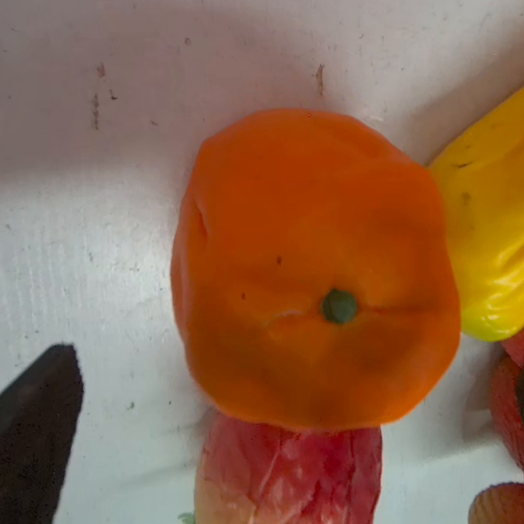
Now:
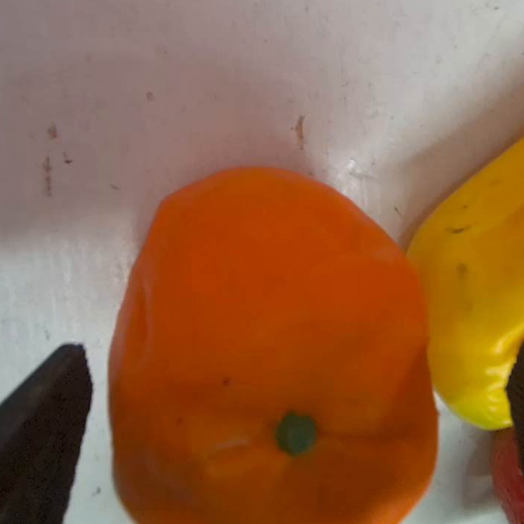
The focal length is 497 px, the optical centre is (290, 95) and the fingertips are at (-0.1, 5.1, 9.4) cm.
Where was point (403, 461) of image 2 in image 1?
[429, 330]
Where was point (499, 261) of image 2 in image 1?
[498, 189]
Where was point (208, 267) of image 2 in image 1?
[249, 172]
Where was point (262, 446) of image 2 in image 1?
[312, 316]
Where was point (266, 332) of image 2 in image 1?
[302, 217]
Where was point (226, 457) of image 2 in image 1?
[284, 324]
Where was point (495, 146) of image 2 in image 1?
[495, 97]
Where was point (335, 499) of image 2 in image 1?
[376, 361]
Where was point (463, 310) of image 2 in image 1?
[466, 231]
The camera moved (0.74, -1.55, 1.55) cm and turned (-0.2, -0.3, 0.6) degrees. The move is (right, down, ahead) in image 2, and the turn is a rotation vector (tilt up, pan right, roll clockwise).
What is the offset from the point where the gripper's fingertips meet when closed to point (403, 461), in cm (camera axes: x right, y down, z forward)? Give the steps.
Same point in image 1: (429, 330)
Lens distortion: small
Corrected for the turn = (429, 330) rotated by (0.2, 0.3, -0.6) degrees = (434, 327)
Shift in y = 327 - 461 = -134 px
Pixels from centre = 327 - 95 = 232 px
Depth = (focal length * move down - pixels from centre * move ahead) / shift = (497 * (-1.55) - 232 * 1.55) / (-134) = (-770.35 - 359.6) / (-134) = -1129.95 / (-134) = 8.4 cm
Right of the camera ~ 1.9 cm
Down from the camera ~ 5.8 cm
Offset = (right, down, depth) - fingertips = (1.9, 5.8, 8.4) - (-0.1, 5.1, 9.4) = (2.0, 0.7, -1.0) cm
If I closed now, would that point be between the fingertips? yes
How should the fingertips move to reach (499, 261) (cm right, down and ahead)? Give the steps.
Same point in image 1: (498, 189)
Lens distortion: small
Corrected for the turn = (498, 189) rotated by (0.2, 0.3, -0.6) degrees = (502, 185)
Shift in y = 185 - 261 = -76 px
Pixels from centre = 185 - 95 = 90 px
Depth = (focal length * move down - pixels from centre * move ahead) / shift = (497 * (-1.55) - 90 * 1.55) / (-76) = (-770.35 - 139.5) / (-76) = -909.85 / (-76) = 12.0 cm
Right of the camera ~ 5.1 cm
Down from the camera ~ 3.7 cm
Offset = (right, down, depth) - fingertips = (5.1, 3.7, 12.0) - (-0.1, 5.1, 9.4) = (5.2, -1.4, 2.6) cm
If I closed now, would that point be between the fingertips? no
